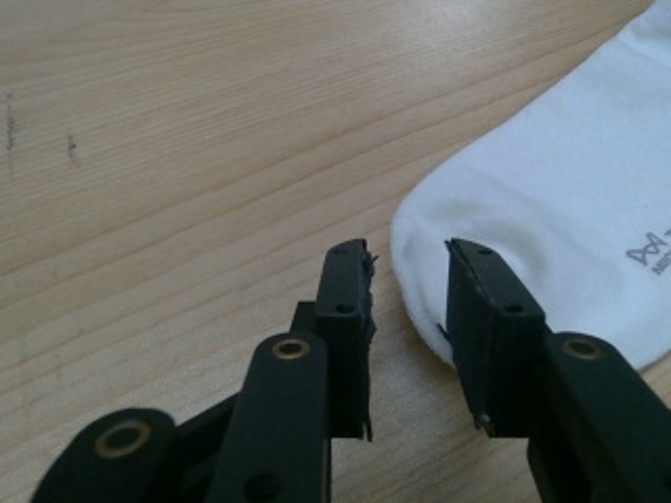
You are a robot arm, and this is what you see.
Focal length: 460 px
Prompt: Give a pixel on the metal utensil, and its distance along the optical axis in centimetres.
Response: not in frame

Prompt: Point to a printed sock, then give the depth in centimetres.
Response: (x=596, y=198), 13.2 centimeters

